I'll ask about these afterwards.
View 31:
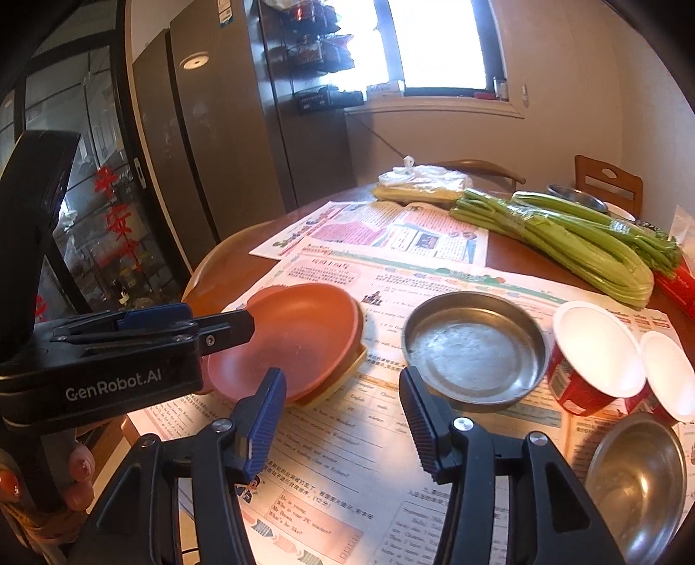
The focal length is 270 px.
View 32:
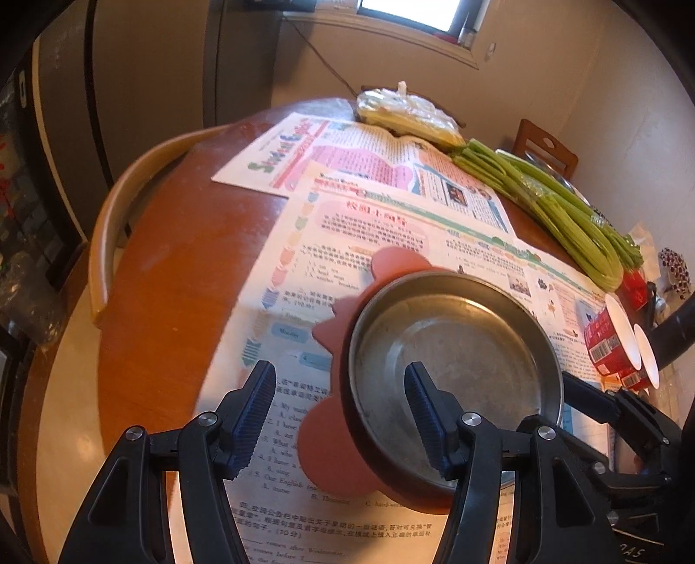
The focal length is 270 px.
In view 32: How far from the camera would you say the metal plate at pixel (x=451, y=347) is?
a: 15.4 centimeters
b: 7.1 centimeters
a
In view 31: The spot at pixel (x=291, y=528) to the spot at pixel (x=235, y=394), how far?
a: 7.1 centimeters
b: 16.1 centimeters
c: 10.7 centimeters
c
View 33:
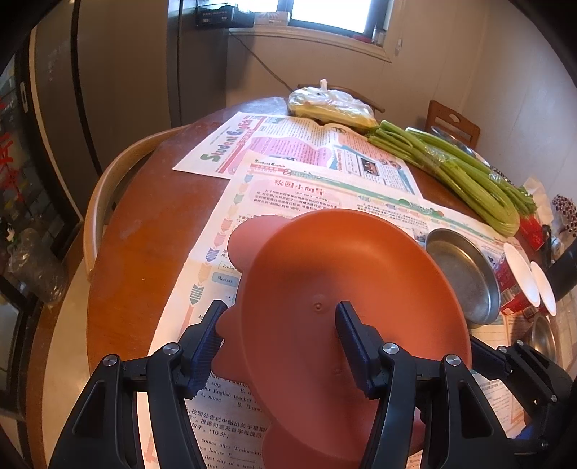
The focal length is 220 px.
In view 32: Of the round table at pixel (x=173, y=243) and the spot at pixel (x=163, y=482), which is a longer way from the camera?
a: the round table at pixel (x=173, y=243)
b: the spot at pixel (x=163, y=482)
a
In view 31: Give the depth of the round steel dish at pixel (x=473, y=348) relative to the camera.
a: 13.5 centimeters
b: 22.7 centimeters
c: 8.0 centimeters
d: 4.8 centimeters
b
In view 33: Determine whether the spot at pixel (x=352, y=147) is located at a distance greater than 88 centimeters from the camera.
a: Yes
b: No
b
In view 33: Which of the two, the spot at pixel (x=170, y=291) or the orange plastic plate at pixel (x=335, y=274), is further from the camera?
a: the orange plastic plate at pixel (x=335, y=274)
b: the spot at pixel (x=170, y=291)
b
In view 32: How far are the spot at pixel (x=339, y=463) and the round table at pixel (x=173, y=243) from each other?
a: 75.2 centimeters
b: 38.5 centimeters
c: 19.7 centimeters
c
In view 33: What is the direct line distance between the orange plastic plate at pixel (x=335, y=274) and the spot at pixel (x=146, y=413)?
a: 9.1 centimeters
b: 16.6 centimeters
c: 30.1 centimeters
b
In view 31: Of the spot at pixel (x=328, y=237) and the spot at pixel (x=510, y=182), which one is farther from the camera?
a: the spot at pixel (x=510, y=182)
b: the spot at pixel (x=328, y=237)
a
